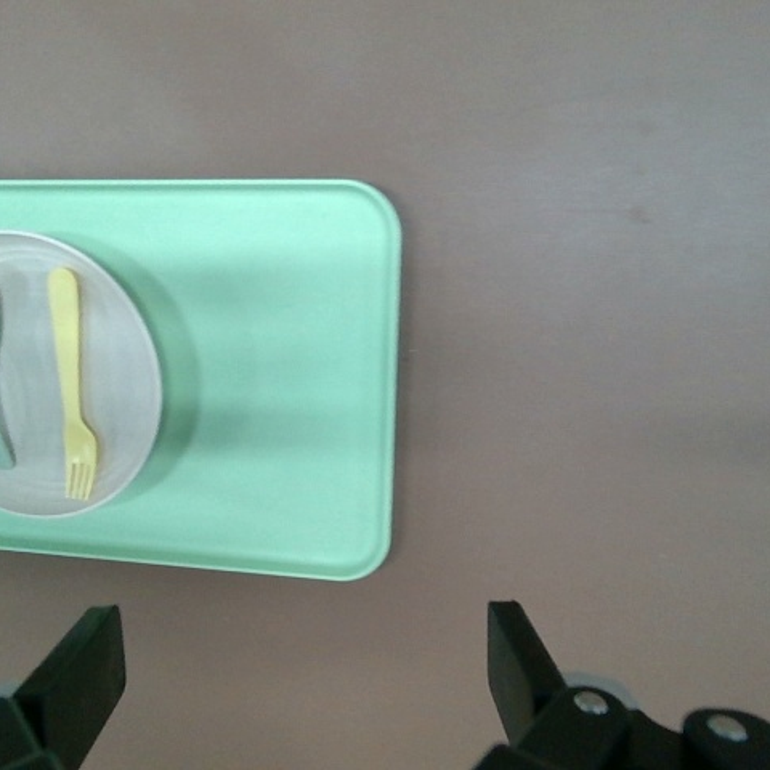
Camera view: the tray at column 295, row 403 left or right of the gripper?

Left

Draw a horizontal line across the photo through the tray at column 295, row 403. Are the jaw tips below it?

Yes

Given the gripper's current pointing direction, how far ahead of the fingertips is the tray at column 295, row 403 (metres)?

About 0.256 m

